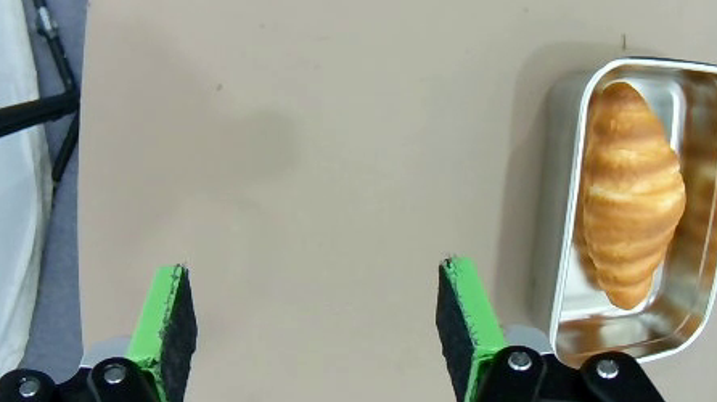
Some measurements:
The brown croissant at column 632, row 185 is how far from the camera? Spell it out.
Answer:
twelve inches
